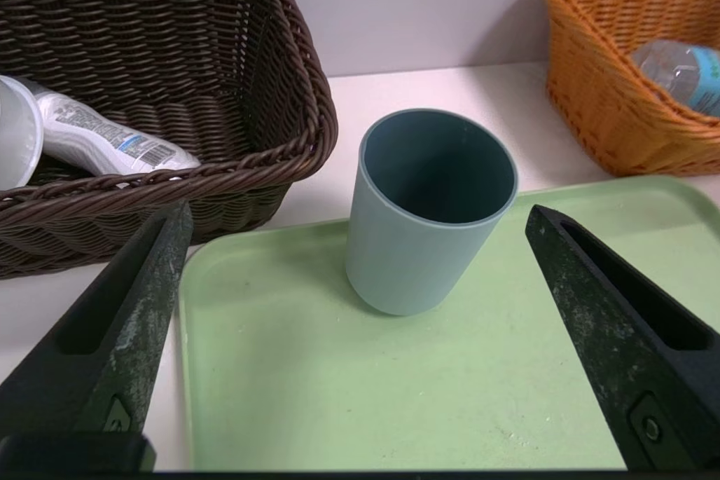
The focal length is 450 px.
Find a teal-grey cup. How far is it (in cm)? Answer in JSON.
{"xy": [437, 170], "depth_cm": 24.0}
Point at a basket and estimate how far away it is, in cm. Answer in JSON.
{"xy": [181, 53], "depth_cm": 33.5}
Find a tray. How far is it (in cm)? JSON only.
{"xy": [331, 386], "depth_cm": 24.4}
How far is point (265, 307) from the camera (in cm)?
26.8
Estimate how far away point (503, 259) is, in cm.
29.8
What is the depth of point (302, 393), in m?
0.241
